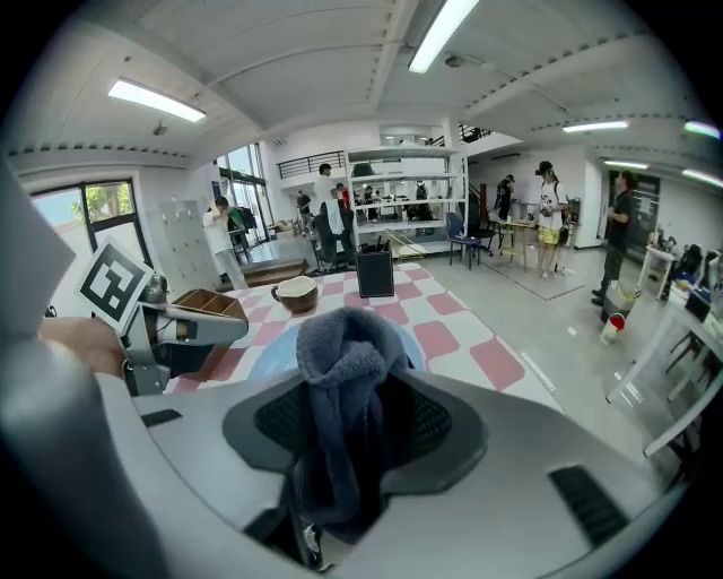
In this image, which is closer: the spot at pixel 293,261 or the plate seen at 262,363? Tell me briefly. the plate seen at 262,363
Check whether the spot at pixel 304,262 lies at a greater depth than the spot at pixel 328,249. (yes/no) Yes
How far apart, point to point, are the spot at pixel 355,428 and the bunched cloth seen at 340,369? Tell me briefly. The distance is about 0.044 m.
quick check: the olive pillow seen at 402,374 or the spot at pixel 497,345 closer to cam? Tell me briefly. This photo doesn't show any olive pillow.
